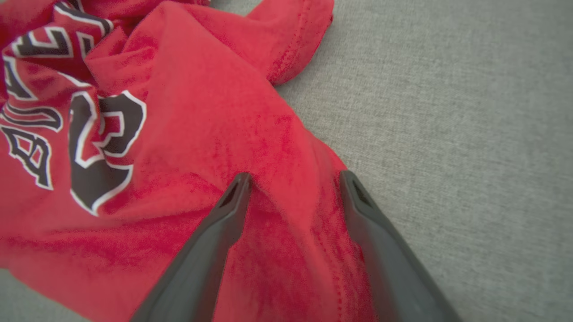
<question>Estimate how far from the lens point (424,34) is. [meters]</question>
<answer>About 0.134 m</answer>
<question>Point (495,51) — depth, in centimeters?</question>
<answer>About 12.3 cm</answer>
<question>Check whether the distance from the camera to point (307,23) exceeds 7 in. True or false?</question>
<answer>False</answer>
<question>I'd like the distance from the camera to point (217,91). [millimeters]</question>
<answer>About 106 mm</answer>
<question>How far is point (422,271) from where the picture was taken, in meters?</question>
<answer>About 0.063 m</answer>
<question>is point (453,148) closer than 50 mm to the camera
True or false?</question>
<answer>False</answer>
